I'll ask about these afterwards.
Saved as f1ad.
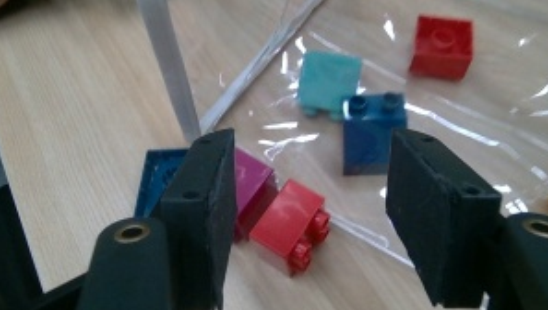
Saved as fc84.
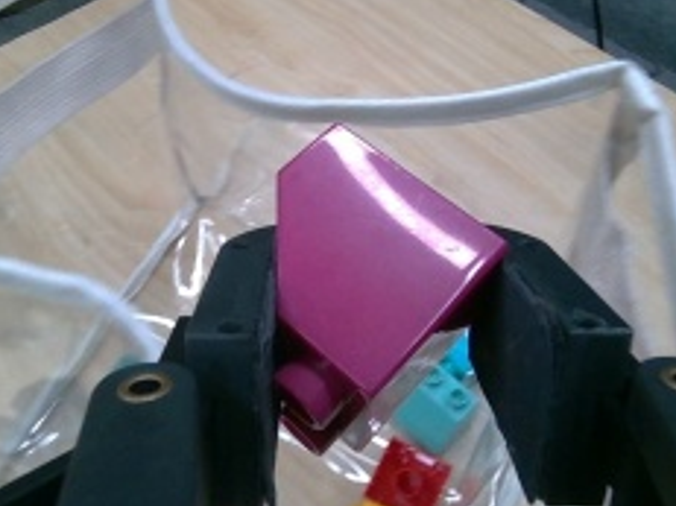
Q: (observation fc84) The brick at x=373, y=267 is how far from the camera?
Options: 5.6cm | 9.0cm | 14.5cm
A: 9.0cm
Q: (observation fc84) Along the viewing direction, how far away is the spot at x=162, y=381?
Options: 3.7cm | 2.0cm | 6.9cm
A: 6.9cm
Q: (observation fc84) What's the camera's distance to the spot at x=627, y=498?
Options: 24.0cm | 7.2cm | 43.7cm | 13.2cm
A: 7.2cm
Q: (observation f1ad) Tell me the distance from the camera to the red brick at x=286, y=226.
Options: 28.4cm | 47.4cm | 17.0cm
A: 17.0cm
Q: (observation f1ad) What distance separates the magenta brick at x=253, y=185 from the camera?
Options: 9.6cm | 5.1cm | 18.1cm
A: 18.1cm
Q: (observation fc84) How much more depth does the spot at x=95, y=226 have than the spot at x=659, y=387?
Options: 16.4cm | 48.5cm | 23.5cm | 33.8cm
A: 33.8cm
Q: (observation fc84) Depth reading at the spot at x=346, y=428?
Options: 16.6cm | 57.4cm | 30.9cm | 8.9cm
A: 8.9cm
